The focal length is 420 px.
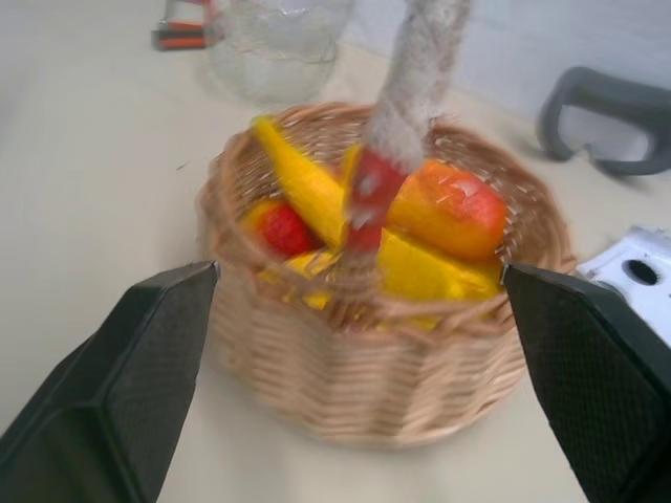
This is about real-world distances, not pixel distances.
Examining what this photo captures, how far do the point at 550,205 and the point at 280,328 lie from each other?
0.550ft

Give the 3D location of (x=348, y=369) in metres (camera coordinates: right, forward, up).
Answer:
(0.007, 0.163, -0.047)

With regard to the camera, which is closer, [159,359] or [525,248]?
[159,359]

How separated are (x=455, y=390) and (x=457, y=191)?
0.376 ft

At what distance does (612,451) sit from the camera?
6.2 cm

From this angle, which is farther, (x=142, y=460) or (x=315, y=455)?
(x=315, y=455)

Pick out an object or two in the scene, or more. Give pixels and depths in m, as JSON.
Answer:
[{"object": "basket", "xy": [346, 388], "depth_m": 0.173}]

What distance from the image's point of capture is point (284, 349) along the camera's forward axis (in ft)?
0.566

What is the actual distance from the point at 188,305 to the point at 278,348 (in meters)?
0.098

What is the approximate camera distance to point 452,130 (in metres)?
0.285

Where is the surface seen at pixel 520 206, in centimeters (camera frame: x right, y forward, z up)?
(11.6, 25.2, 2.7)

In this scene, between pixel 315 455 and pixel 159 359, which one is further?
pixel 315 455

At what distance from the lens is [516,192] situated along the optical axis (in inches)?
10.07

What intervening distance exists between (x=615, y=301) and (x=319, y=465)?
169mm

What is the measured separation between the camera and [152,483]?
0.216 ft

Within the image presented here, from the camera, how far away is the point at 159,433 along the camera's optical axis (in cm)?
6.8

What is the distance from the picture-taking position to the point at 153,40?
0.560 m

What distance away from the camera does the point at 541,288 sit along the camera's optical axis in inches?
3.30
